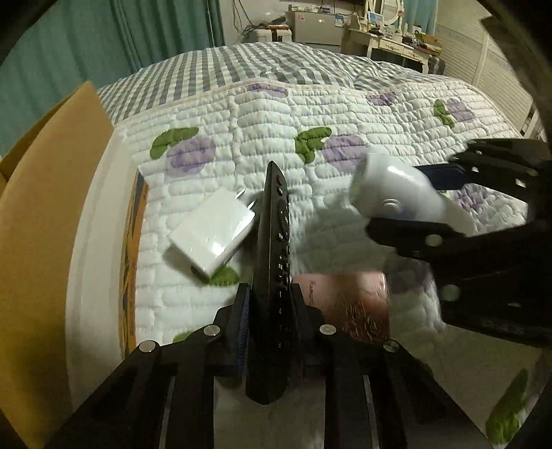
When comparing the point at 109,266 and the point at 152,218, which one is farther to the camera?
the point at 152,218

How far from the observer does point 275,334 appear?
0.098m

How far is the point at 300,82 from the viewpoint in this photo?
0.198 meters

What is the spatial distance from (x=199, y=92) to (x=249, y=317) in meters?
0.249

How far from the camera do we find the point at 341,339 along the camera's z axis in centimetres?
7.2

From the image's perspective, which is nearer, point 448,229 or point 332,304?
point 448,229

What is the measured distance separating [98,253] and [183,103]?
0.621 feet

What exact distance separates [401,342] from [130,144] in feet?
0.999

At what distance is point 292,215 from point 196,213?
0.231 ft

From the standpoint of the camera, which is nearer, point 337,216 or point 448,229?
point 448,229

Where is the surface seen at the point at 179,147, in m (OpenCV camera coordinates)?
(-0.082, -0.084, 0.175)

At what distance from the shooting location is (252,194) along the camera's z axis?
165 millimetres

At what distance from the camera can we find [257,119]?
175 millimetres

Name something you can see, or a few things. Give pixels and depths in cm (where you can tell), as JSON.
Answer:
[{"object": "quilted bed cover", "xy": [262, 114], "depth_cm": 17.5}, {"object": "cream dressing table", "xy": [390, 41]}]

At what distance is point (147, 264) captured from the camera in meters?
0.139

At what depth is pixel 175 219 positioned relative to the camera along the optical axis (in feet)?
0.508

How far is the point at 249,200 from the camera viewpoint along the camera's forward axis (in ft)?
0.536

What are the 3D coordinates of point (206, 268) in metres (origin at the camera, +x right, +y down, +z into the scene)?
(-0.037, 0.019, 0.124)
